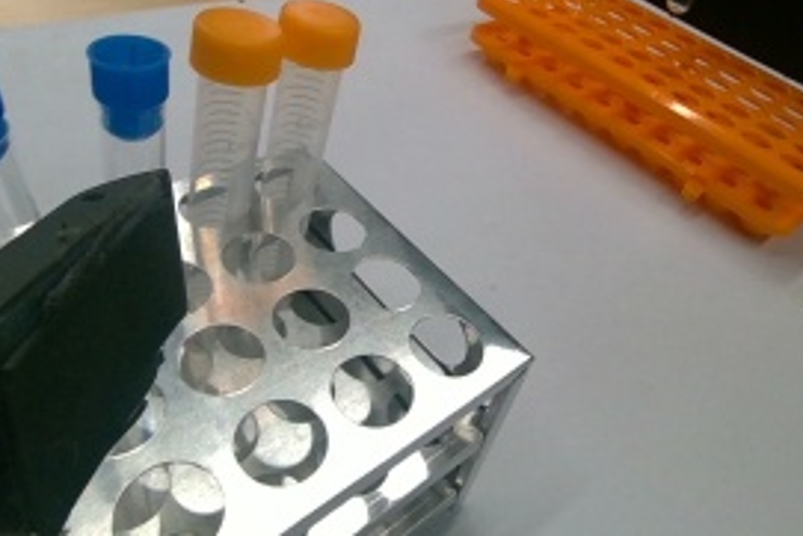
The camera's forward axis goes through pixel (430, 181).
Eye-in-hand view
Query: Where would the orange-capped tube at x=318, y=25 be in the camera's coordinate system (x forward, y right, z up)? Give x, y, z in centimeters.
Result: 15.9, -2.7, 3.9
